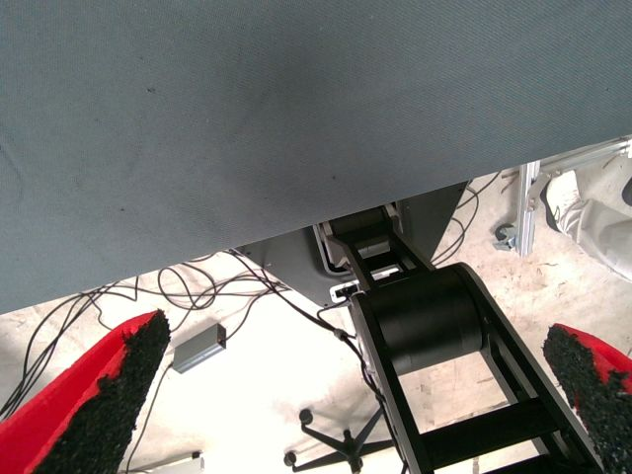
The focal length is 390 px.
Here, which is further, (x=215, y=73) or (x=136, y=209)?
(x=136, y=209)

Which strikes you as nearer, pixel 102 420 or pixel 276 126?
pixel 102 420

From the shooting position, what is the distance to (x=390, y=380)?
0.425 metres

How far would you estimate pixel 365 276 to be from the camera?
64.1 cm

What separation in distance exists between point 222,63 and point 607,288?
2.043 metres

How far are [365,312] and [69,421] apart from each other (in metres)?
0.446

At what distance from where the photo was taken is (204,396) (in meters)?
1.615

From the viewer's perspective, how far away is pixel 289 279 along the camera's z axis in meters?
0.961

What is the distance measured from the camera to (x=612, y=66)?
0.198m

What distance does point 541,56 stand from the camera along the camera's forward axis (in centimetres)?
18.8

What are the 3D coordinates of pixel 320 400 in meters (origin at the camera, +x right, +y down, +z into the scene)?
(-0.011, 0.746, 1.791)

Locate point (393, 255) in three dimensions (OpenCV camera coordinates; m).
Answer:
(0.149, 0.030, 0.809)

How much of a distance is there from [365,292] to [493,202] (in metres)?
0.972

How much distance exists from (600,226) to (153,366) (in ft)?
4.608

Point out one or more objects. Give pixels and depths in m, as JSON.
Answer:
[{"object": "floor", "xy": [246, 394], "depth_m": 1.659}]

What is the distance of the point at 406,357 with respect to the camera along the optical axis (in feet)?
1.589

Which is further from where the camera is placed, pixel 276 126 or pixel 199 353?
pixel 199 353

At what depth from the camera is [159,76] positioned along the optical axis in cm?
16.0
